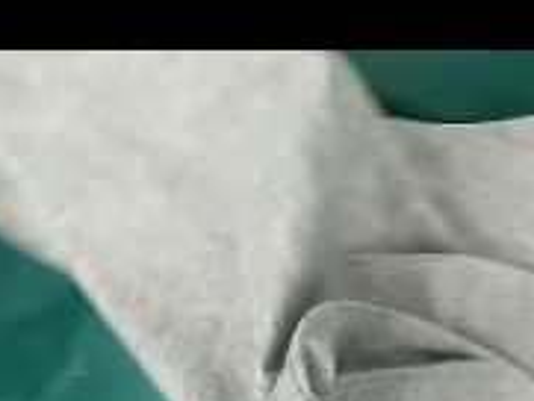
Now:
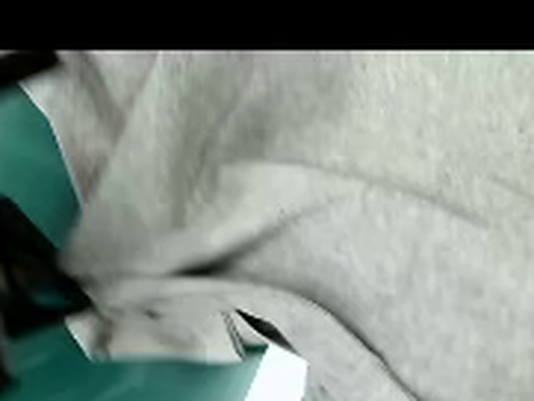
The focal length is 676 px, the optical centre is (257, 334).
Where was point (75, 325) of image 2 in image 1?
moved
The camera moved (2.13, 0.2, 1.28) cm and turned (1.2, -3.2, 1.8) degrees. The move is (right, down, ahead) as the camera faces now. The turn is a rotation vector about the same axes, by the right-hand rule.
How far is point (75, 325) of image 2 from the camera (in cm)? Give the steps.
Same point in image 1: it moved, so can't triangulate
Depth by eye ≈ 35.6 cm
